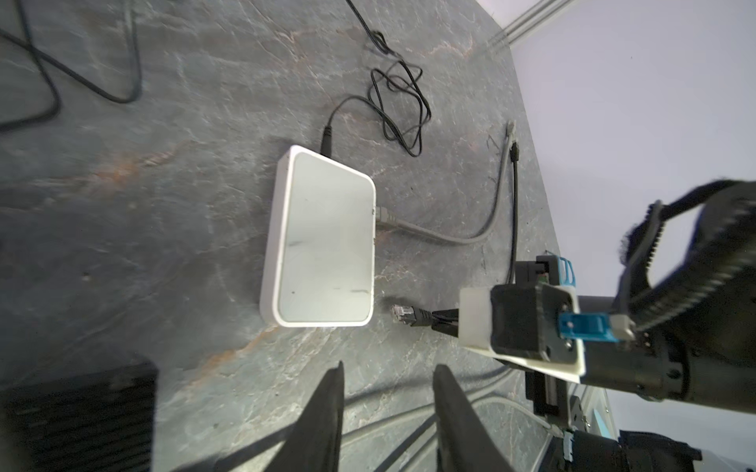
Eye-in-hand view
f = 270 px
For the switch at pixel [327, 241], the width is 7.3 cm.
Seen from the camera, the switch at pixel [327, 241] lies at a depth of 17.2 cm.
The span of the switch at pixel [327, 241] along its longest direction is 10.3 cm.
